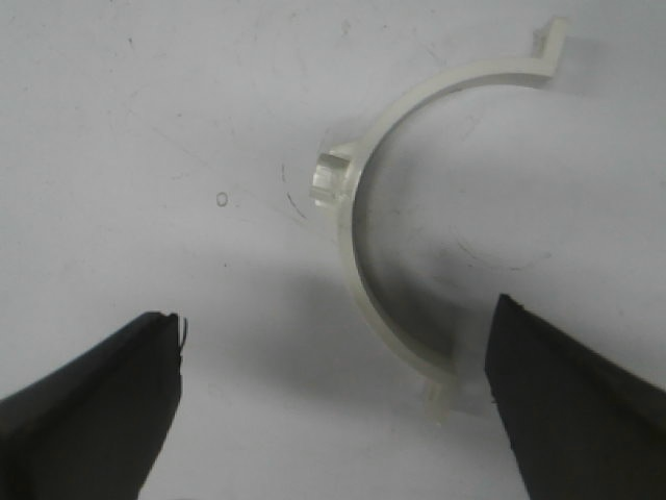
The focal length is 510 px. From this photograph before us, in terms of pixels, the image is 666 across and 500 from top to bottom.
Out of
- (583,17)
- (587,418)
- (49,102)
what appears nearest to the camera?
(587,418)

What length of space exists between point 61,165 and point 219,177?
0.07m

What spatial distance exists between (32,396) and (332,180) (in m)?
0.14

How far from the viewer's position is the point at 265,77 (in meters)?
0.20

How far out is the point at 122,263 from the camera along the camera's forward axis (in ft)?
0.68

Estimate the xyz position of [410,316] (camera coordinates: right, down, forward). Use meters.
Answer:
(0.030, 0.035, 0.199)

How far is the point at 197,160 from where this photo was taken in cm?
20.2

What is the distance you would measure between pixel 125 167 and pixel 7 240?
5.9cm

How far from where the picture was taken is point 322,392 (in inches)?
8.03

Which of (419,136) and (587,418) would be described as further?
(419,136)

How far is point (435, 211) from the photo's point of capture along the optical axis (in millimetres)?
195

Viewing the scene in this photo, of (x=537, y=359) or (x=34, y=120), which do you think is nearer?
(x=537, y=359)

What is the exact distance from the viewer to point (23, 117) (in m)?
0.21

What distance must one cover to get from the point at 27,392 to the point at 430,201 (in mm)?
149

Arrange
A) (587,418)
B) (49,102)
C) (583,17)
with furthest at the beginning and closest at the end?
1. (49,102)
2. (583,17)
3. (587,418)

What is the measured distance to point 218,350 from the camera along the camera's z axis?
0.21m

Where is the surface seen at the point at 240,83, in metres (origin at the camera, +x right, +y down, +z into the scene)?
(-0.036, -0.055, 0.198)

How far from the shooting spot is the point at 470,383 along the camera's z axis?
199 millimetres

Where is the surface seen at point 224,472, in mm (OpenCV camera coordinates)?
(-45, 100, 211)

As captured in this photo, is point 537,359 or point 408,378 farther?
point 408,378

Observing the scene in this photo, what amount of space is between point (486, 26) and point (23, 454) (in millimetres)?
188

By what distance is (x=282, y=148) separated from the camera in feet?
0.65

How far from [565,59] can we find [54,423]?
19.1cm
